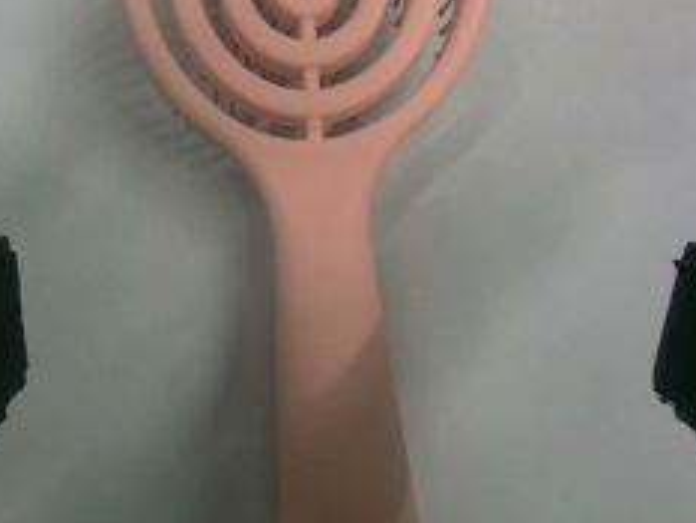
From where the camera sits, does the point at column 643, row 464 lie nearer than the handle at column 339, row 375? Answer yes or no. No.
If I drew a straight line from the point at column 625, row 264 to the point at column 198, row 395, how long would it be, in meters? Approx. 0.11 m.
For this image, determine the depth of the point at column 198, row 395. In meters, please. Approx. 0.15 m.
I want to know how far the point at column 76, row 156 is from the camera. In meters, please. Approx. 0.15 m.
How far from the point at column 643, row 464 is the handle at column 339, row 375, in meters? Approx. 0.09 m.
